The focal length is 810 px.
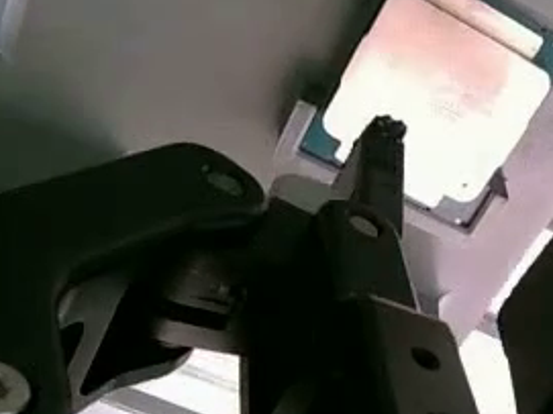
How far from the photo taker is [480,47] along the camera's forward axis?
0.179 meters

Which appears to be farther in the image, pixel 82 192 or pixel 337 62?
pixel 337 62

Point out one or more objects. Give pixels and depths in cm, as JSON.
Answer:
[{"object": "cpu", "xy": [435, 100], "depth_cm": 18.6}]

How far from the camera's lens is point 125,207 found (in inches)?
3.96

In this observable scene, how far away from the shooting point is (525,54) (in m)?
0.180

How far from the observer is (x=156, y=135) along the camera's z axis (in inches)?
8.59

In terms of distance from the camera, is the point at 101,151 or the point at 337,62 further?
the point at 101,151

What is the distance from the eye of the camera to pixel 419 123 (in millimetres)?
190

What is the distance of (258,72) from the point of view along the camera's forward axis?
0.206 m

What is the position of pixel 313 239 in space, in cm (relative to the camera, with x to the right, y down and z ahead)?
(0.5, 0.4, 11.0)

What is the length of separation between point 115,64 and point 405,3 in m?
0.075

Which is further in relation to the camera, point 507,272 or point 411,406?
point 507,272

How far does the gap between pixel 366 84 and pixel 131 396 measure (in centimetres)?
14.1

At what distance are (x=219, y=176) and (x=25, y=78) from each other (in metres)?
0.119

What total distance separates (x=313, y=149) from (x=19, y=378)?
134 mm

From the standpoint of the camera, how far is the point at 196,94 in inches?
8.32

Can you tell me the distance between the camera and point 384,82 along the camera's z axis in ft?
0.611

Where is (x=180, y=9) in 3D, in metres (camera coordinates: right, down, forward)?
(-0.022, -0.046, 0.202)
